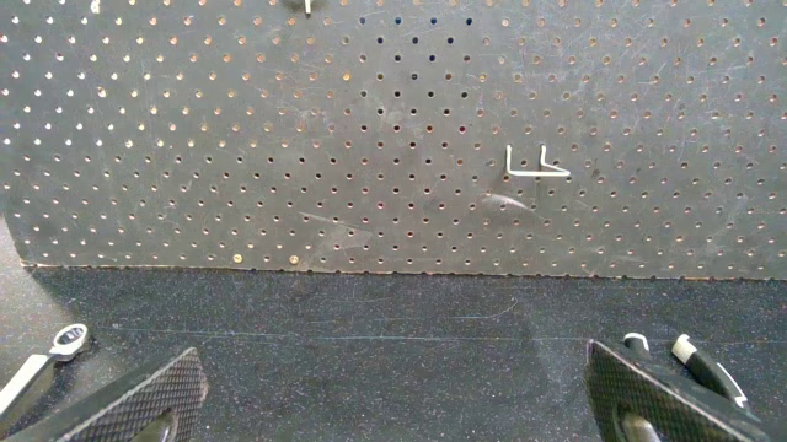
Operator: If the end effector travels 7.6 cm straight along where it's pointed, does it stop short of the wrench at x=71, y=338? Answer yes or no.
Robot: yes
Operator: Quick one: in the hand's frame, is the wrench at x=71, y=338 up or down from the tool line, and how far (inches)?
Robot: down: 5.4 in
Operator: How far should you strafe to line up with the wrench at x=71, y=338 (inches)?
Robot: left: 9.7 in
